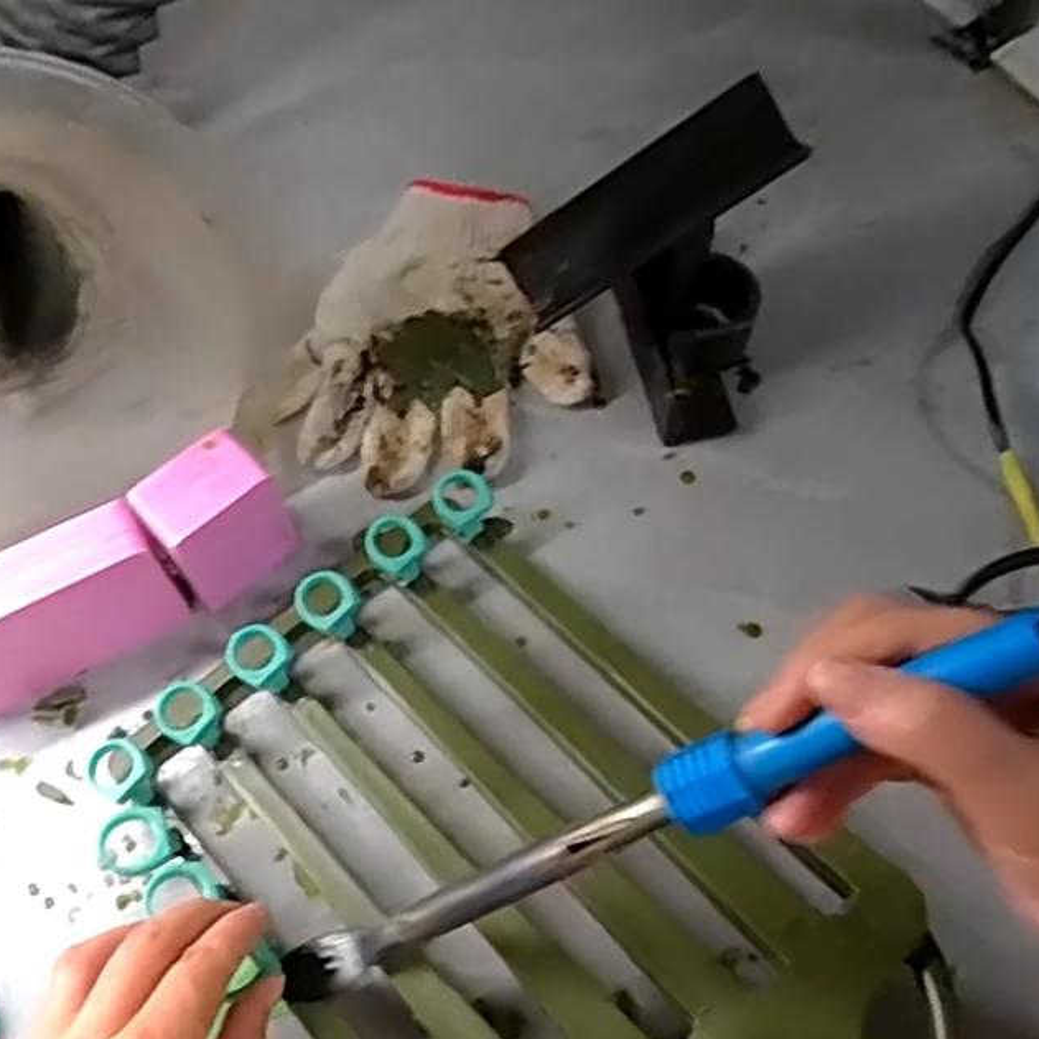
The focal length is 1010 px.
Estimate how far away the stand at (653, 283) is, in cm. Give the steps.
Edge pixels: (541, 321), (800, 141)
Real size ≈ 14.7 cm
Size in the image = √((800 − 541)² + (321 − 141)²) = 315 px
Distance from the camera = focal length × real size / size in the image = 1010 × 14.7 / 315 = 47.1 cm
